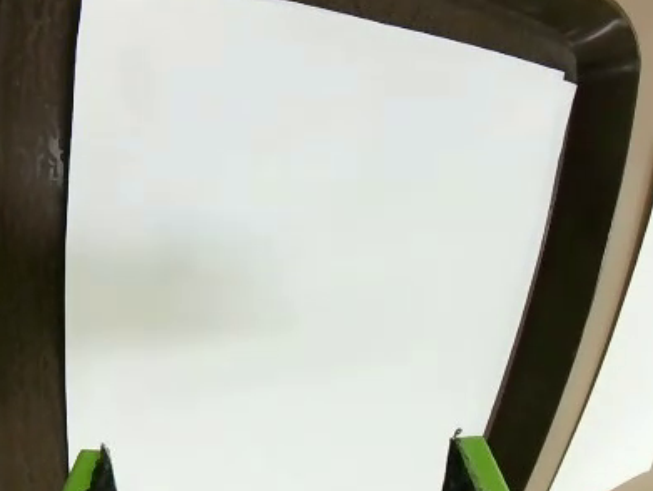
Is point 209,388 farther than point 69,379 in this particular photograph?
Yes

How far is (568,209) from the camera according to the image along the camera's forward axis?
0.929ft

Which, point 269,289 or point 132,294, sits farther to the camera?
point 269,289

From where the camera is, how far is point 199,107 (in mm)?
177

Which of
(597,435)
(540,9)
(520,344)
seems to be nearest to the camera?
(540,9)

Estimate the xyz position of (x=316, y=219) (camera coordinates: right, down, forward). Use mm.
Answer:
(-3, -9, 212)

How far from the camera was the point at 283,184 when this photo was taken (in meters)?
0.20

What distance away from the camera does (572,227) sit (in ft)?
0.93

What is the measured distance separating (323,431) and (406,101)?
138mm

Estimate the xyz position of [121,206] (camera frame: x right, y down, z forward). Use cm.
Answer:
(-6.1, -1.2, 17.3)

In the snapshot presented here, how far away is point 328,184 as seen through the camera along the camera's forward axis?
21.0 cm

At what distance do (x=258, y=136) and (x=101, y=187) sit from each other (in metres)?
0.05

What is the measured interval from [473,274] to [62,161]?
7.12 inches

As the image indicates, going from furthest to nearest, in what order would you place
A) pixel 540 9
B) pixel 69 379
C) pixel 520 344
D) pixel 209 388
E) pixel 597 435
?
pixel 597 435, pixel 520 344, pixel 540 9, pixel 209 388, pixel 69 379

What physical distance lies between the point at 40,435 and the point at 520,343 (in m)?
0.23

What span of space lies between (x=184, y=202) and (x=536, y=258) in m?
0.18

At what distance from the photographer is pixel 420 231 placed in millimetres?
241

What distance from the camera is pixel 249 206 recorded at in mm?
197

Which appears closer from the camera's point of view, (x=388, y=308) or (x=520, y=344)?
(x=388, y=308)

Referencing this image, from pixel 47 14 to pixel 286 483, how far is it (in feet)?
0.67

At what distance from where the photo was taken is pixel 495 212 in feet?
0.86

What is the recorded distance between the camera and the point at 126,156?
16.9 centimetres

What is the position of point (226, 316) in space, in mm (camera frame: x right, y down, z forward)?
(-34, 24, 204)
